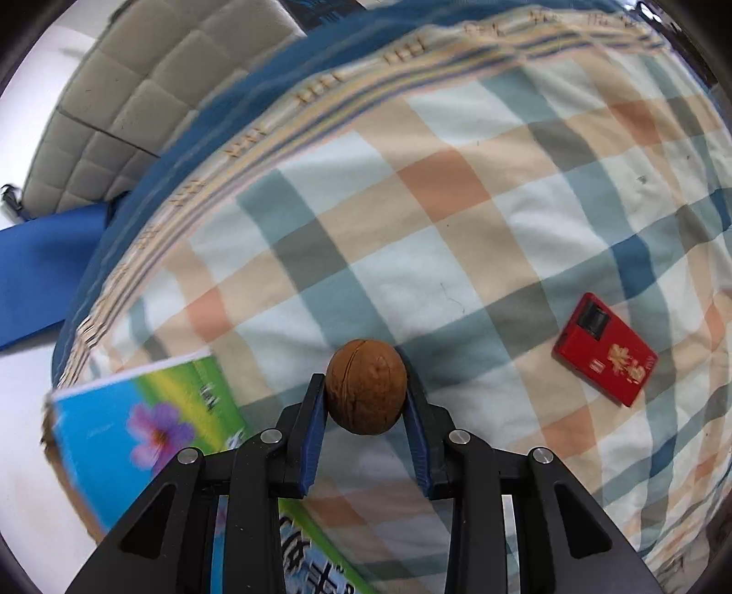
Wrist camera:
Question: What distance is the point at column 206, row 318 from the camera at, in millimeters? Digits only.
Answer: 154

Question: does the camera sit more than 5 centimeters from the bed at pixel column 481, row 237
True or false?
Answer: True

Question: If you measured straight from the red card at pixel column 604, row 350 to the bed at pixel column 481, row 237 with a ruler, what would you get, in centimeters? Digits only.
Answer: 8.7

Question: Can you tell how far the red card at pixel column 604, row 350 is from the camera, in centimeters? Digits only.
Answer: 10.2

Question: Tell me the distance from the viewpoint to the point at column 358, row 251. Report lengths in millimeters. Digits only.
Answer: 132

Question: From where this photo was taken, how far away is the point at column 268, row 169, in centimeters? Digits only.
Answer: 13.8

